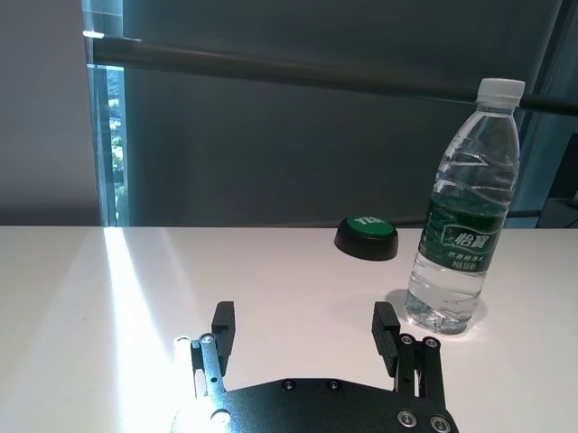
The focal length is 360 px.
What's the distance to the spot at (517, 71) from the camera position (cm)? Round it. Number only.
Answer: 126
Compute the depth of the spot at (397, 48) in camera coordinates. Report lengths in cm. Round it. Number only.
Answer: 105
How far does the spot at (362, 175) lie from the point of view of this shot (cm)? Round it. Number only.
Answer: 116
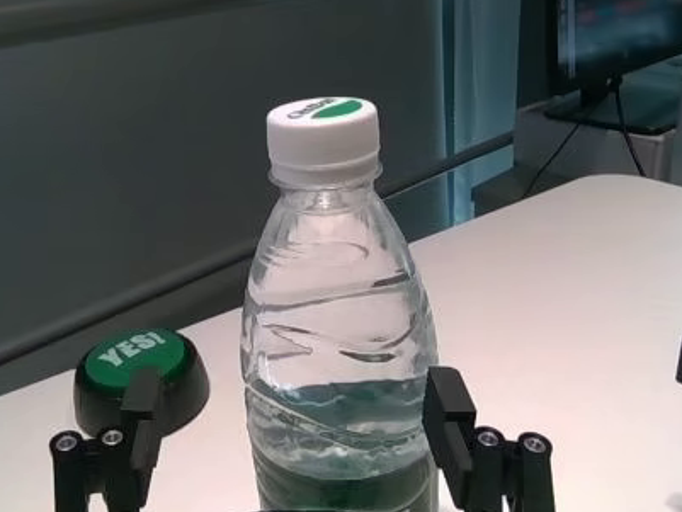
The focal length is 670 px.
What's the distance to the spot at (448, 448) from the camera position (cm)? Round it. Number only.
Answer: 16
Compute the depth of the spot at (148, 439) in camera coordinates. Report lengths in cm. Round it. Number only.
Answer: 15
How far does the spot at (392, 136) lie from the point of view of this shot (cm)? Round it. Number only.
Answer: 142
